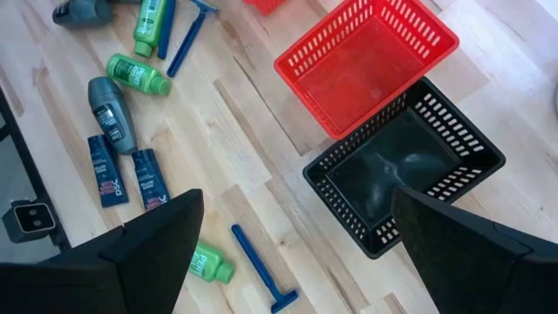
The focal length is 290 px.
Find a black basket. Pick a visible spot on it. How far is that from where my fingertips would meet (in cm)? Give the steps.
Where the fingertips would meet: pixel (305, 204), depth ≈ 10.9 cm
Black basket: pixel (405, 170), depth ≈ 31.9 cm
Forward = object depth − fingertip depth = 31.9 − 10.9 = 21.0 cm
Right of the fingertips ≈ 13.4 cm
Down from the fingertips ≈ -0.2 cm
Straight-line distance = √(forward² + right² + down²) = √(21.0² + 13.4² + (-0.2)²) = 24.9 cm
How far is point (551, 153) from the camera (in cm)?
29.0
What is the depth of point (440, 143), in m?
0.31
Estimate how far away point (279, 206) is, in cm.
35.3
